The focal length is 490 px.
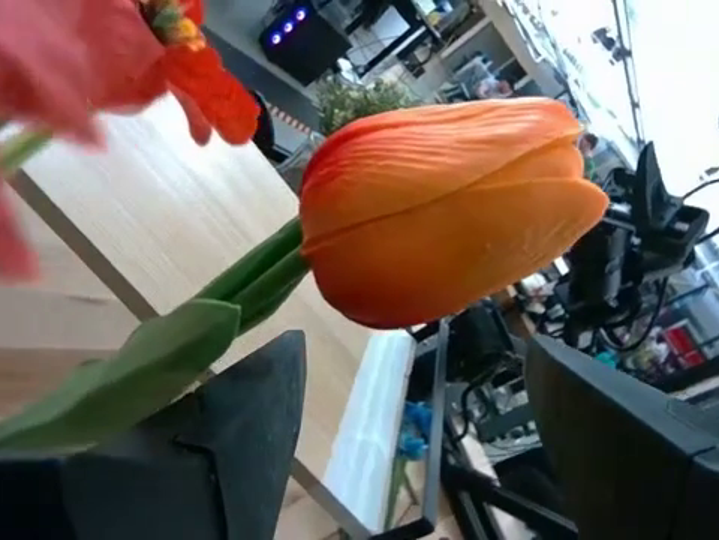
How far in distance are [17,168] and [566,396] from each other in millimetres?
226

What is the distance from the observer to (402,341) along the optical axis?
411mm

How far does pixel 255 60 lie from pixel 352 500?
3.391 metres

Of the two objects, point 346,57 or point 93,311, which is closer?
point 93,311

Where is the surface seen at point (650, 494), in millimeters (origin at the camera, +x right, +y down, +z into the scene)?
(41, 32, 66)

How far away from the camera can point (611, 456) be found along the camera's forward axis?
7.5 cm

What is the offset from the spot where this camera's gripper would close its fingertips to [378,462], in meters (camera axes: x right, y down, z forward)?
(-0.003, 0.097, 0.185)

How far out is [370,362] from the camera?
35.2 cm

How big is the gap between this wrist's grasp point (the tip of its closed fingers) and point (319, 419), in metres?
0.181

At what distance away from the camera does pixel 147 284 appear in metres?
0.229

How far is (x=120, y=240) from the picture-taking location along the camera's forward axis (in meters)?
0.229

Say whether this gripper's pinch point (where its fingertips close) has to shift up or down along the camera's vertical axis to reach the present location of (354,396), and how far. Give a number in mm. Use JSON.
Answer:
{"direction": "down", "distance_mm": 62}

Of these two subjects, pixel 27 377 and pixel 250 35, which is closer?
pixel 27 377

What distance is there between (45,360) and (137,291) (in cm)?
15.4

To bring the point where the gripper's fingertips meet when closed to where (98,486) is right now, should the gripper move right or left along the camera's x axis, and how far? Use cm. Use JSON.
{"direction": "left", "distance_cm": 3.6}

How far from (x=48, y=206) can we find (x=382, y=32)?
15.725 ft

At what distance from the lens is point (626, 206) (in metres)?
0.509

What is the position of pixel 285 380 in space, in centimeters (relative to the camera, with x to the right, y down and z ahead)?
(-1.4, 2.1, 9.3)

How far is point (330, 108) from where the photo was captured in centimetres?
67.3

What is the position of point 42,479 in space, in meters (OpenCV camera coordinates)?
(-0.023, 0.015, 0.036)

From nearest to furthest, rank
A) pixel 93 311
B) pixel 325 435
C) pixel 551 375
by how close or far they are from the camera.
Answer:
pixel 551 375
pixel 325 435
pixel 93 311

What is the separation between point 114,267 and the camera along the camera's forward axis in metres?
0.219

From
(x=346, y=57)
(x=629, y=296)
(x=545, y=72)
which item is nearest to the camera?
(x=629, y=296)

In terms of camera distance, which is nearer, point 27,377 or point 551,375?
point 551,375

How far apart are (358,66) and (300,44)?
3.892 feet

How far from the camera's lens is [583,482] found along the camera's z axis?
8.1cm

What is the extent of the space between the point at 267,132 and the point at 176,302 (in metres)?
0.513
